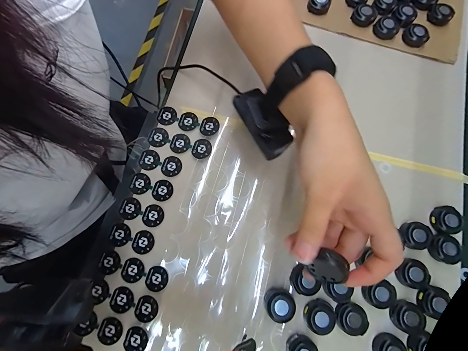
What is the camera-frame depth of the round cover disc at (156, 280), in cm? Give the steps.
Edge pixels: (156, 265), (156, 292)
Real size across the line of sight ≈ 2.6 cm
Size in pixels = 292 - 265 = 27 px
Focal length ≈ 240 px
Distance from the camera = focal length × real size / size in pixels = 240 × 2.6 / 27 = 23.1 cm
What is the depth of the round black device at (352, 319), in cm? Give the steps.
Edge pixels: (351, 302), (351, 335)
Real size across the line of sight ≈ 3.4 cm
Size in pixels = 335 - 302 = 33 px
Distance from the camera = focal length × real size / size in pixels = 240 × 3.4 / 33 = 24.7 cm
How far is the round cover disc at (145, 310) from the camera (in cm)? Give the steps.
Edge pixels: (146, 295), (146, 322)
Real size across the line of sight ≈ 2.7 cm
Size in pixels = 322 - 295 = 27 px
Distance from the camera = focal length × real size / size in pixels = 240 × 2.7 / 27 = 24.0 cm
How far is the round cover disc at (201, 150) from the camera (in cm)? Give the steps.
Edge pixels: (191, 149), (212, 149)
Real size across the line of sight ≈ 2.4 cm
Size in pixels = 212 - 191 = 21 px
Distance from the camera = focal length × real size / size in pixels = 240 × 2.4 / 21 = 27.4 cm
